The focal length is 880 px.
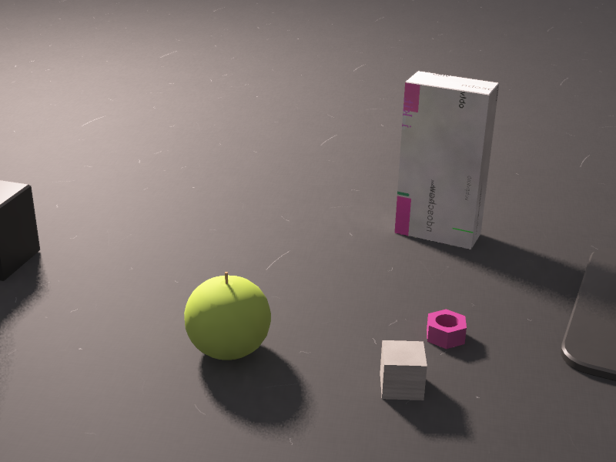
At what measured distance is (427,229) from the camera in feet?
3.01

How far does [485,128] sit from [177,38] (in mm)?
893

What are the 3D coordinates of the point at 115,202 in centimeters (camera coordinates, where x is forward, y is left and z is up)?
(99.0, 21.8, 3.2)

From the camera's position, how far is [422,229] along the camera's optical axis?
3.018 feet

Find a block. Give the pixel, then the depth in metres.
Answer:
(403, 369), 0.674 metres

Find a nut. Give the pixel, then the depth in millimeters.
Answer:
[446, 329], 745 millimeters

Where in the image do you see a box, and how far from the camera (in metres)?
(445, 158), 0.874 metres

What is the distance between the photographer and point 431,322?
0.75m

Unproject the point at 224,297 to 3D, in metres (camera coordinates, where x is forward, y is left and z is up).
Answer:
(0.698, 0.067, -0.053)

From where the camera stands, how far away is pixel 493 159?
1122 millimetres

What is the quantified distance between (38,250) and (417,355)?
1.367 feet

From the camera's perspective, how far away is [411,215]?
3.011 ft

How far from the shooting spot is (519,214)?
98.1cm

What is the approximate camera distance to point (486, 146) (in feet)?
2.84

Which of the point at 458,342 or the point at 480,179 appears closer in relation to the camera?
the point at 458,342

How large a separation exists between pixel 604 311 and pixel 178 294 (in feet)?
1.28

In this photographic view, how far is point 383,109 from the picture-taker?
127.9 centimetres

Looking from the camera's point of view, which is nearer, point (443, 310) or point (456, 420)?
point (456, 420)

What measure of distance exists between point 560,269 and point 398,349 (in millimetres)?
263

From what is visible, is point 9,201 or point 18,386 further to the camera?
point 9,201
